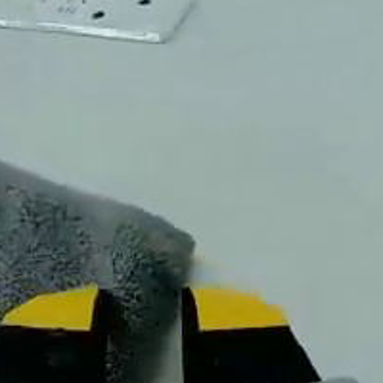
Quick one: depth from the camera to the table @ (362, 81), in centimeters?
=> 19.0 cm
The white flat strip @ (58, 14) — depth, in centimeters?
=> 26.4 cm
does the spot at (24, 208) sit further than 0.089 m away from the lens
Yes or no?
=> yes
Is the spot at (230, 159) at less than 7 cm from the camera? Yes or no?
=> no
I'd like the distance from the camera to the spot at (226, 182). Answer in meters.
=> 0.167 m
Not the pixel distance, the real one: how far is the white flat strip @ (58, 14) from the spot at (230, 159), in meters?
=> 0.185 m
